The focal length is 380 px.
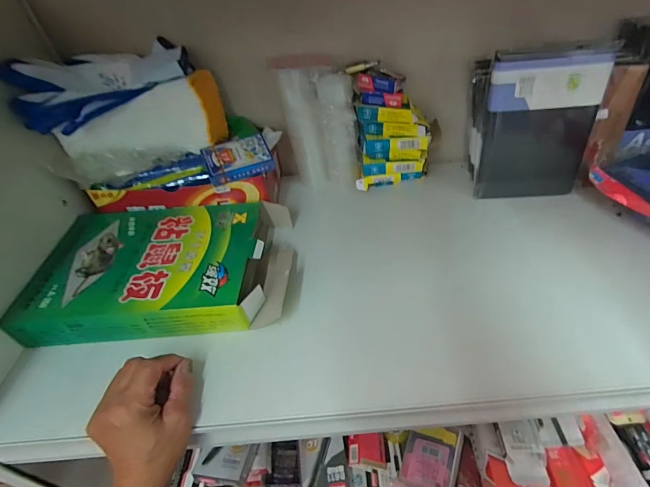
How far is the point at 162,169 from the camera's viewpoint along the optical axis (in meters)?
0.574

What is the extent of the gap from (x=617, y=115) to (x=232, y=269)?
0.568 m

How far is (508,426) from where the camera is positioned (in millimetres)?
675

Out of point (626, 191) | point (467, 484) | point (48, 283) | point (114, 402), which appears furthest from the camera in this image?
point (467, 484)

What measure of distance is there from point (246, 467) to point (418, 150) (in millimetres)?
587

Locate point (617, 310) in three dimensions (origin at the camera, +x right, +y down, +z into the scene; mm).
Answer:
(355, 81, 429)

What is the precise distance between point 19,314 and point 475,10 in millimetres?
712

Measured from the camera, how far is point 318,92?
55.7cm

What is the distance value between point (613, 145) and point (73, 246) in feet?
2.566

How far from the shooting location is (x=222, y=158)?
545 millimetres

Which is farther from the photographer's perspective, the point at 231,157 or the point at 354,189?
the point at 354,189

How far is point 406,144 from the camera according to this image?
57.8 cm

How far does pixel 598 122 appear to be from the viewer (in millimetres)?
505

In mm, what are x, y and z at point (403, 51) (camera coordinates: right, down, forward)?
(120, -291, 567)

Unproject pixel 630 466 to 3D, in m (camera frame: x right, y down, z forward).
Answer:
(0.548, 0.402, 0.632)

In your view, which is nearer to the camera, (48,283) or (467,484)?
(48,283)

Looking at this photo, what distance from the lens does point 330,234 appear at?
1.903ft

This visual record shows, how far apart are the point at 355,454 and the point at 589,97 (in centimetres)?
69.5

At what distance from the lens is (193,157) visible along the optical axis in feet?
1.928

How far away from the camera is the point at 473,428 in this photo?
2.366 feet

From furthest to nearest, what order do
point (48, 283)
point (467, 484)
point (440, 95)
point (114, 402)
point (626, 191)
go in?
point (467, 484) → point (440, 95) → point (48, 283) → point (626, 191) → point (114, 402)

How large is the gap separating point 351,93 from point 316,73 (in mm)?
58
